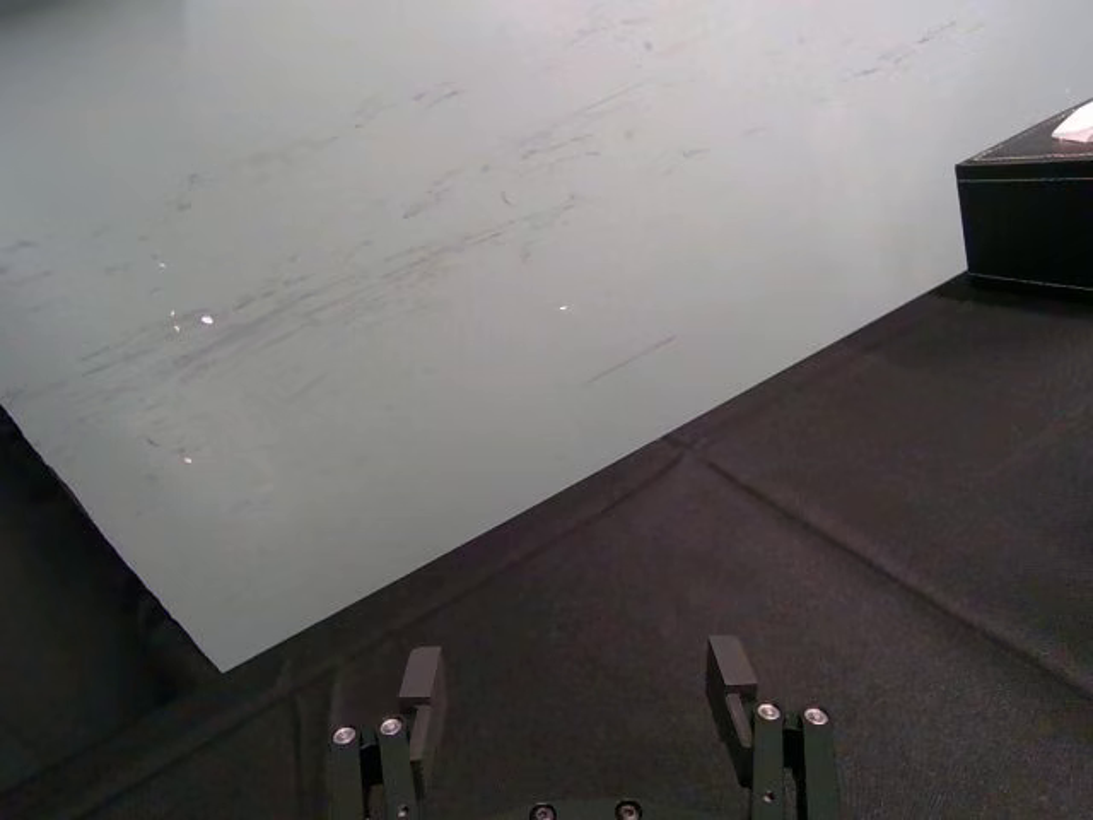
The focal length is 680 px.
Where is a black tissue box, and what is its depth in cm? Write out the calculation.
Pixel: (1032, 222)
Edge pixels: (1023, 130), (1023, 286)
Size in the image = 286 - 130 = 156 px
Actual size ≈ 11.3 cm
Distance = focal length * actual size / size in the image = 680 * 11.3 / 156 = 49.3 cm
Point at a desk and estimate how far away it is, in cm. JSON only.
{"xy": [888, 427], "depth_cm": 44.9}
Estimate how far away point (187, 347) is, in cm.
61.2
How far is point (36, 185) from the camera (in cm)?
55.7
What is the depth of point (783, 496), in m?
0.445
